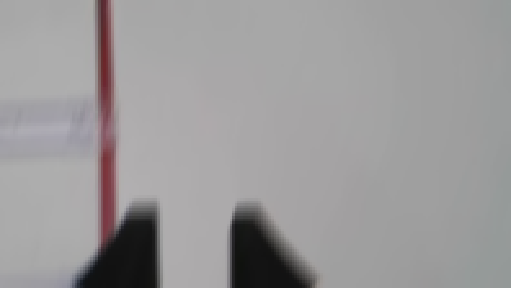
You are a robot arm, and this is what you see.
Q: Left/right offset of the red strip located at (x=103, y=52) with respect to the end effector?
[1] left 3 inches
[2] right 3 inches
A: 1
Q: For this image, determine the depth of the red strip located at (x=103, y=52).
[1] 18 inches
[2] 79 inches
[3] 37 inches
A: 1
